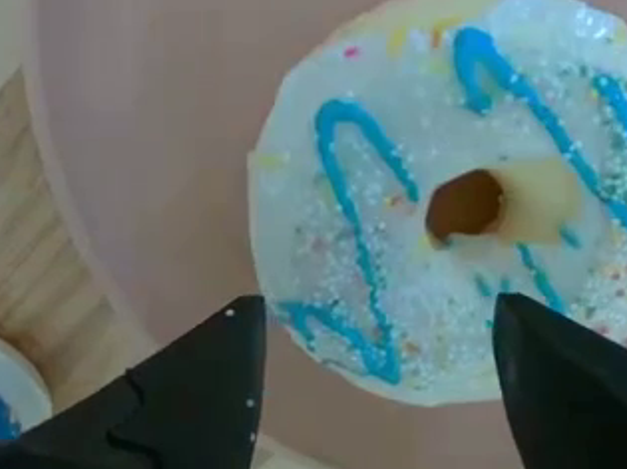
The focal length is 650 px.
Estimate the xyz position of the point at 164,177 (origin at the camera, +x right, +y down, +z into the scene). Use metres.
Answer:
(-0.029, -0.011, 0.124)

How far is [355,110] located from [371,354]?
46mm

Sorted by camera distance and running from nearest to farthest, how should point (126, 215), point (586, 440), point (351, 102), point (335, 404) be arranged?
point (586, 440), point (351, 102), point (126, 215), point (335, 404)

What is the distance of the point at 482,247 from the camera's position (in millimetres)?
118

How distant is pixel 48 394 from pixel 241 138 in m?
0.085

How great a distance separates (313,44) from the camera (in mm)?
126

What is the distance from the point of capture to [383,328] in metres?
0.118

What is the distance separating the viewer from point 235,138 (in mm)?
129

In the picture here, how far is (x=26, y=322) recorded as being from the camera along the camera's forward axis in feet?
0.513

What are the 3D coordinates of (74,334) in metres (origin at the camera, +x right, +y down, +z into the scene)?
(-0.058, 0.024, 0.158)

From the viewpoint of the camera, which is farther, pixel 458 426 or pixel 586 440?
pixel 458 426

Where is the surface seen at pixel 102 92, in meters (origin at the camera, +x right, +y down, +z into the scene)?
(-0.037, -0.025, 0.113)

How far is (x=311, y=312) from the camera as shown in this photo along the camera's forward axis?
0.388 ft

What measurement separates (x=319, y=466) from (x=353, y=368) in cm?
3.6

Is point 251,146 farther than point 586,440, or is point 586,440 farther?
point 251,146

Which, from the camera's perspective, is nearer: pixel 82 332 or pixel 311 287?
pixel 311 287

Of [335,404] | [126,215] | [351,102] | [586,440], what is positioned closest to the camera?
[586,440]

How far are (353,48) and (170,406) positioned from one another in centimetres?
6.2

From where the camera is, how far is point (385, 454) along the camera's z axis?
15.0cm

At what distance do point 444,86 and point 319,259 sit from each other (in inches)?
1.42

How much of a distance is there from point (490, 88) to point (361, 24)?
0.023m

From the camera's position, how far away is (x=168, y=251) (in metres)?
0.128

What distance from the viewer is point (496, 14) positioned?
0.098m
